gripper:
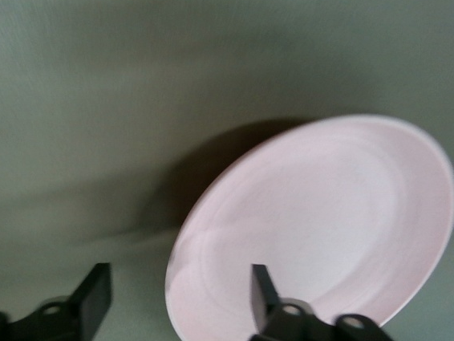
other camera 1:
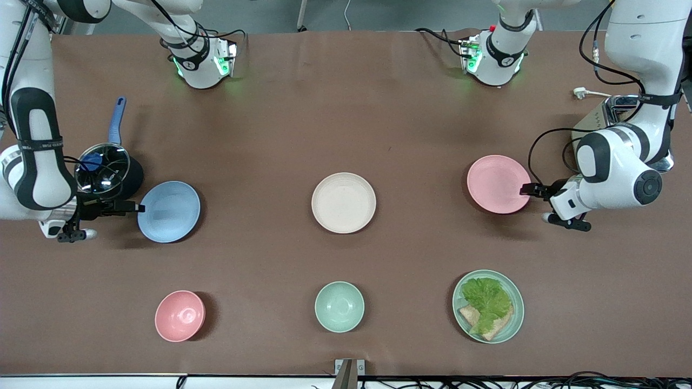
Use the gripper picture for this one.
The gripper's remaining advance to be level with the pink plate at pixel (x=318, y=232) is 2.4 inches.
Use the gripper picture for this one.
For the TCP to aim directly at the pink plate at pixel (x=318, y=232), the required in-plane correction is 3.8 inches to the right and 0.5 inches up.
